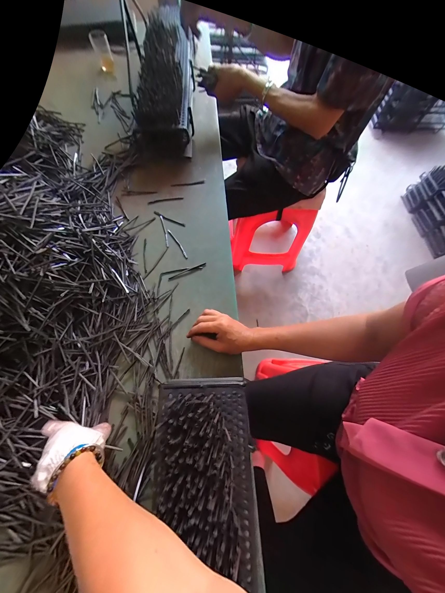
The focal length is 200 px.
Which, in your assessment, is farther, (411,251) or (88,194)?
(411,251)

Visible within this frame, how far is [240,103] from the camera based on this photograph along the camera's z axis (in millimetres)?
752

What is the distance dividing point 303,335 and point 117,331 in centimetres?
37.7

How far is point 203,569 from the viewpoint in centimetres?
16.9

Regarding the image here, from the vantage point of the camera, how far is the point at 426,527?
175 millimetres

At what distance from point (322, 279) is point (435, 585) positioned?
120.6cm

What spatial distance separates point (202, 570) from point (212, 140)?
2.813 feet

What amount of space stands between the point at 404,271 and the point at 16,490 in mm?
1863

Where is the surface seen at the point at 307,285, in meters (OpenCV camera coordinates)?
(0.496, -0.064, 1.181)

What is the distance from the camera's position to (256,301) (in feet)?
3.732

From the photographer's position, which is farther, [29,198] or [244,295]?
[244,295]

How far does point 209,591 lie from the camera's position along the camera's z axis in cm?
14.8

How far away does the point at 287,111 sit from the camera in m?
0.553

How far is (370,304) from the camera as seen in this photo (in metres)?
1.228

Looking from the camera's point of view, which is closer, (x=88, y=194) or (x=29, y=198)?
(x=29, y=198)

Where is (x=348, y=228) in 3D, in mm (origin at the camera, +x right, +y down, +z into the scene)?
(828, -447, 1328)

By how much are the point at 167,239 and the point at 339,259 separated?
118.5 centimetres

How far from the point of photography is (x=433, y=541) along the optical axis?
0.167 meters

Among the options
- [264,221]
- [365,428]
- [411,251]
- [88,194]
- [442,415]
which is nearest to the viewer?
[442,415]

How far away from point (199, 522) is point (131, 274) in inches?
17.44

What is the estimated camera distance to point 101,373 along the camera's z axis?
1.309 ft

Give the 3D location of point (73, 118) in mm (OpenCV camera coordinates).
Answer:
(-487, -582, 664)

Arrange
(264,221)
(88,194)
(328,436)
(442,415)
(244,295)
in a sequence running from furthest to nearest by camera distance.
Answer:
(244,295)
(264,221)
(88,194)
(328,436)
(442,415)
